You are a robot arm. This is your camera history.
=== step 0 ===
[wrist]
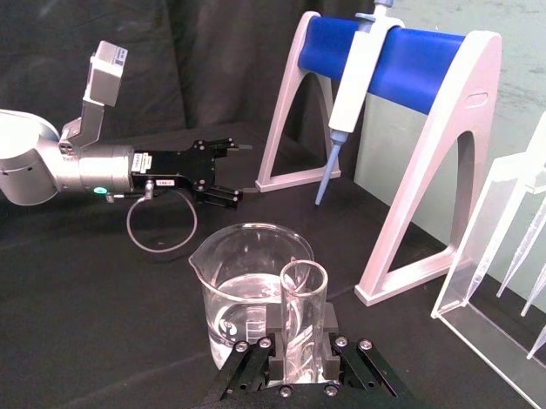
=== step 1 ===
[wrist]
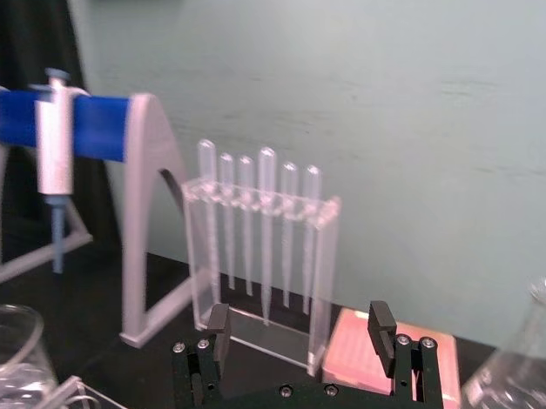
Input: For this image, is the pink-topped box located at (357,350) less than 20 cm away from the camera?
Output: no
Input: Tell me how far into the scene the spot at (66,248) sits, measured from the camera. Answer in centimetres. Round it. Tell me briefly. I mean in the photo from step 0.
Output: About 45 cm from the camera.
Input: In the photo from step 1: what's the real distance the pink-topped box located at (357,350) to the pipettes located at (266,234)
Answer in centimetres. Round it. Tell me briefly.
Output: Close to 14 cm.
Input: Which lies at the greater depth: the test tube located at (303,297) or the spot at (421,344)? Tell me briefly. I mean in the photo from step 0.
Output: The spot at (421,344) is the farther one.
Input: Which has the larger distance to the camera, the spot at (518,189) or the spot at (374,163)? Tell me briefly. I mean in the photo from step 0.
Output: The spot at (374,163) is farther.
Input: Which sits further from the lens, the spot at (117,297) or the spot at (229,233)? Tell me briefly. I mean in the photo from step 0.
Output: The farther one is the spot at (117,297).
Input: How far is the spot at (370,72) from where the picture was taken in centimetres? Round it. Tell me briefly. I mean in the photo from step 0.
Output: 36 cm, roughly.
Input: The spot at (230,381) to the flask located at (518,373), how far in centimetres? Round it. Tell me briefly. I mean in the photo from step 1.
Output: approx 26 cm
